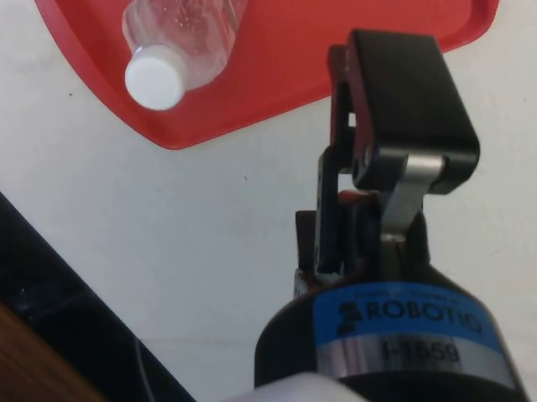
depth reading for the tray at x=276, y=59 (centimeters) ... 49.6
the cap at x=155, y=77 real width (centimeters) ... 3.2
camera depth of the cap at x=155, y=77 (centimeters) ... 27.1
